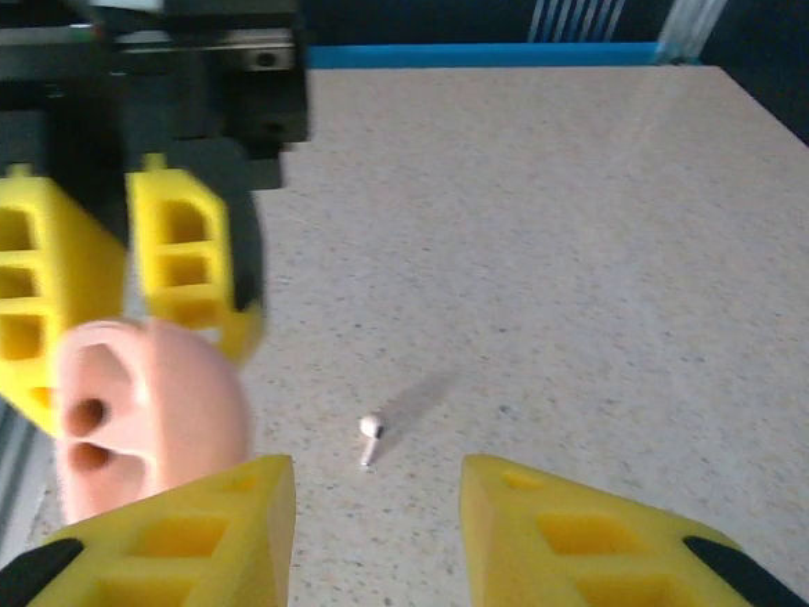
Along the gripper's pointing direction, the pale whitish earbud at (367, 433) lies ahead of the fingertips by 187 mm.
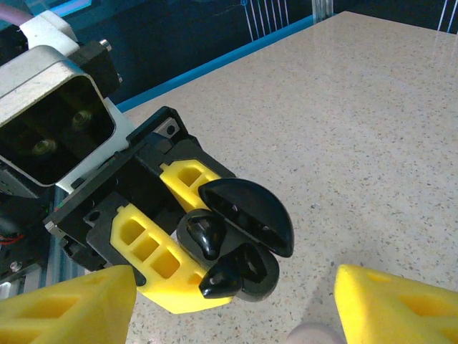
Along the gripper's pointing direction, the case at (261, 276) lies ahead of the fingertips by 12 mm.
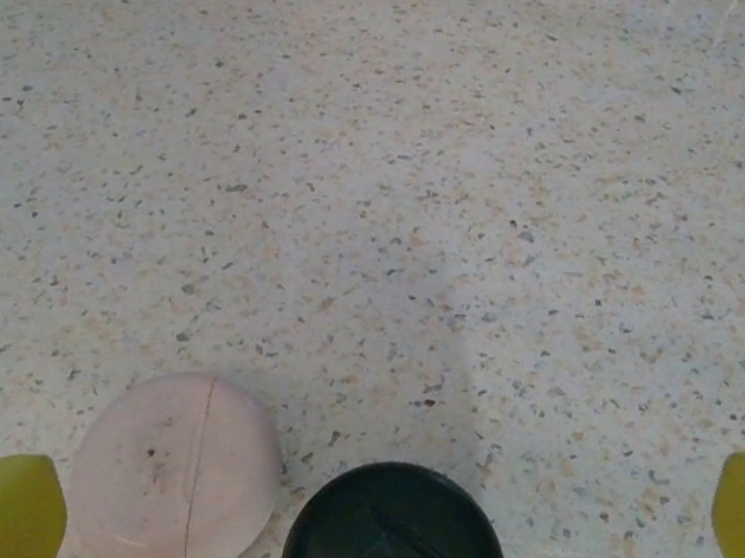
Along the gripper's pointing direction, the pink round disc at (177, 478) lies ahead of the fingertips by 42 mm.
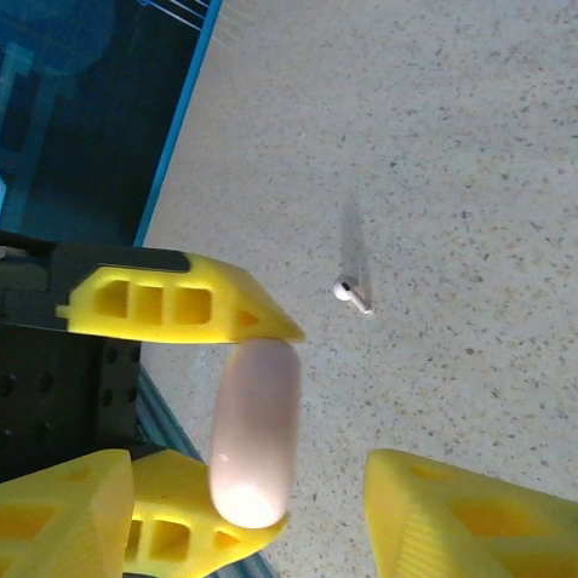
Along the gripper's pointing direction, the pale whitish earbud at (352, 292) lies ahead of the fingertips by 202 mm.
